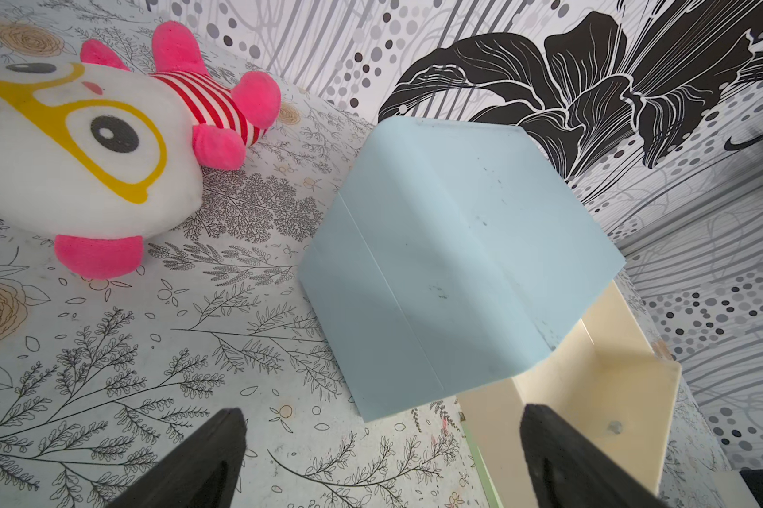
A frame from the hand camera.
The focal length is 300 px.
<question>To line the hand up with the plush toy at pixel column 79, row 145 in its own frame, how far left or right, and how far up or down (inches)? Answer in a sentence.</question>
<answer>It's 6.4 in to the left and 2.4 in up in the gripper's frame.</answer>
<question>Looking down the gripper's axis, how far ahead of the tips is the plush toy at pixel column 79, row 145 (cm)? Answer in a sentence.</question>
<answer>The approach depth from the fingertips to the plush toy at pixel column 79, row 145 is about 10.6 cm.</answer>
